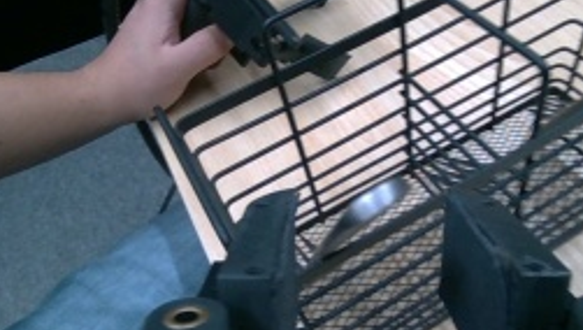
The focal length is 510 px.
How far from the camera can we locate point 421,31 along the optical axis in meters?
0.384

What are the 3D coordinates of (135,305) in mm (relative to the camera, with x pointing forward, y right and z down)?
(359, -109, 99)

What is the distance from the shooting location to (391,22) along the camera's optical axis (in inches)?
7.71

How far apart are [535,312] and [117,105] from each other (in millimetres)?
341

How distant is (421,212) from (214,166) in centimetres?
22.3

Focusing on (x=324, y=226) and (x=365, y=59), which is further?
(x=365, y=59)

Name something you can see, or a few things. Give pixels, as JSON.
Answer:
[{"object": "spoon", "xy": [384, 198]}, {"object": "basket", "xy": [488, 91]}]

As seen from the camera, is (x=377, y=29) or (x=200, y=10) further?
(x=200, y=10)

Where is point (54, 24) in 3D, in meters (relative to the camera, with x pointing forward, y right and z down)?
(1.283, -0.568, -0.338)

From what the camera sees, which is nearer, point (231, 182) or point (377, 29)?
point (377, 29)

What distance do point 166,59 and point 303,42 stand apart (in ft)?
0.306

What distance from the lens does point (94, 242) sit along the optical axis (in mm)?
1196

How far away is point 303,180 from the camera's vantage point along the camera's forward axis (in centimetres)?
32.1

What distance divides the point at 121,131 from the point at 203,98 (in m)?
1.088

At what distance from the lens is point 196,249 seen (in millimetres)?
377

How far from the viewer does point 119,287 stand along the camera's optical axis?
0.369m

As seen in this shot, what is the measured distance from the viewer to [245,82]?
1.280ft

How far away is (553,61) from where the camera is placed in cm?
33.4
